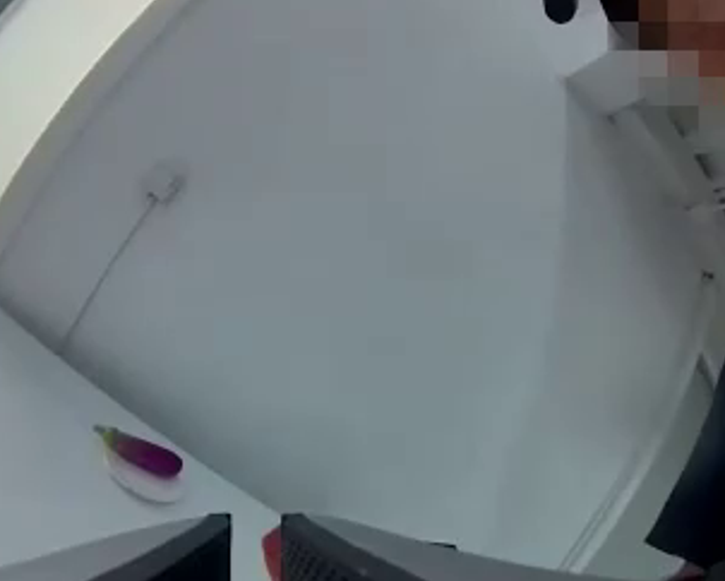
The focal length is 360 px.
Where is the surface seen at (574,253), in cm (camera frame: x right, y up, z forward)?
(68.9, 13.1, 117.1)

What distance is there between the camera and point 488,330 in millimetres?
1057

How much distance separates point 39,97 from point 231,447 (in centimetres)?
141.2

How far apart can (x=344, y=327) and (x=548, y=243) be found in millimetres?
699

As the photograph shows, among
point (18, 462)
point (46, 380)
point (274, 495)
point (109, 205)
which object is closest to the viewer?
point (18, 462)

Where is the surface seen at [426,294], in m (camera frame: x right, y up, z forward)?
(0.170, -0.008, 0.998)

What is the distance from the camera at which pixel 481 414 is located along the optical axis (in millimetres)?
1050

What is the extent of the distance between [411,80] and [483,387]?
0.893 m

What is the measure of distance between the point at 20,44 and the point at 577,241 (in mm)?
2143

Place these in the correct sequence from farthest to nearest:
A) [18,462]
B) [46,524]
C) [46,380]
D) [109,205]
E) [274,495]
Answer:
[274,495] → [109,205] → [46,380] → [18,462] → [46,524]

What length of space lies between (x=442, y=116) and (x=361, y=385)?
30.85 inches

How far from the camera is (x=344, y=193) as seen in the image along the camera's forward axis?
3.076 feet

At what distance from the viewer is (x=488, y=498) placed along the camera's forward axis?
1.066 metres

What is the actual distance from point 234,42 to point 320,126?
1.115 ft

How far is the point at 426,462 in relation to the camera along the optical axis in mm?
994

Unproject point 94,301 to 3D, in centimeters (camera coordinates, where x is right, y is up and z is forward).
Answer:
(-65.0, -0.9, 73.1)

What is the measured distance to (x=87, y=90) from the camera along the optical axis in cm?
72.2

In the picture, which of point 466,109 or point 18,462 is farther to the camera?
point 466,109

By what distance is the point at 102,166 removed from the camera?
748mm

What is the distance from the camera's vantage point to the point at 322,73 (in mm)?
935

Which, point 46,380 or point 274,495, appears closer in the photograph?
point 46,380

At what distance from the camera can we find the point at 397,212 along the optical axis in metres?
0.979

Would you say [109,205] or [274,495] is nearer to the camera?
[109,205]
